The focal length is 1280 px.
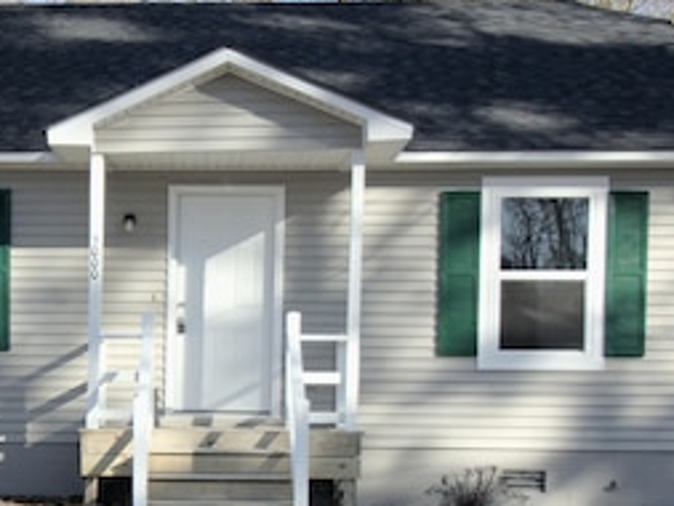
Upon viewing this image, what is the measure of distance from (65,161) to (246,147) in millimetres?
1665

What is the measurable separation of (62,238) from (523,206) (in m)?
3.97

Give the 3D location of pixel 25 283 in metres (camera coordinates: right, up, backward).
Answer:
(-2.71, -0.26, -10.97)

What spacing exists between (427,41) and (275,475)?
5380mm

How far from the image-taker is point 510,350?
11043mm

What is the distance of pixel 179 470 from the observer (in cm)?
980

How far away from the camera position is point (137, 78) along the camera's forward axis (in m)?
12.2

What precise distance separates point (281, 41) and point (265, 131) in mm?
3111

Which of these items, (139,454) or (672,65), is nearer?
(139,454)

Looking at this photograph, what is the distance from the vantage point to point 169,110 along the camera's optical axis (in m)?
10.2

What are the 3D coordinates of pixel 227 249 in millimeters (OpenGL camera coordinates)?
(-966, 34, -11286)

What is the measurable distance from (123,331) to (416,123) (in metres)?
3.11

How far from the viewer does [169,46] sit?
1299 centimetres

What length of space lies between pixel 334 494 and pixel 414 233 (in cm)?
233

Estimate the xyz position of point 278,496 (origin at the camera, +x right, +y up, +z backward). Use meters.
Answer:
(-0.45, -1.88, -9.72)

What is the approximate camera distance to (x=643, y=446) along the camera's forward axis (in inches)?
435

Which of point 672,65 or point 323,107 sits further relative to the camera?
point 672,65

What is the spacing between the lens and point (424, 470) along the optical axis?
1097 centimetres

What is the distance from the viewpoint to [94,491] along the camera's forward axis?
1014 centimetres

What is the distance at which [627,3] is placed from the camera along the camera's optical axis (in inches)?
836

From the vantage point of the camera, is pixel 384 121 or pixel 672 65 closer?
pixel 384 121
